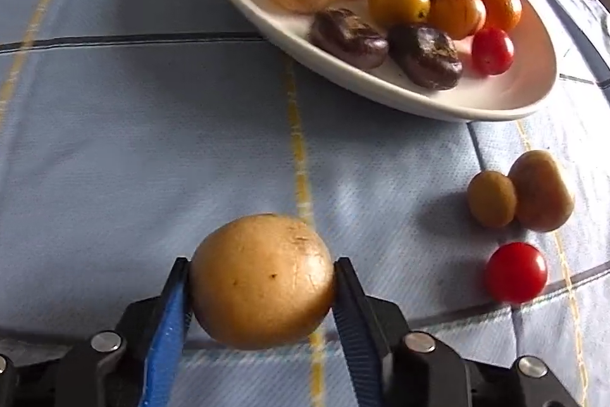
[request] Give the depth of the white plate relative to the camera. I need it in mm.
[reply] The white plate has a depth from the camera of 202 mm.
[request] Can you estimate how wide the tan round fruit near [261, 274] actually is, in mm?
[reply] The span of the tan round fruit near [261, 274] from edge to edge is 40 mm.
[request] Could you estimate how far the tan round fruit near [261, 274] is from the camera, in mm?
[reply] From the viewpoint of this photo, the tan round fruit near [261, 274] is 99 mm away.
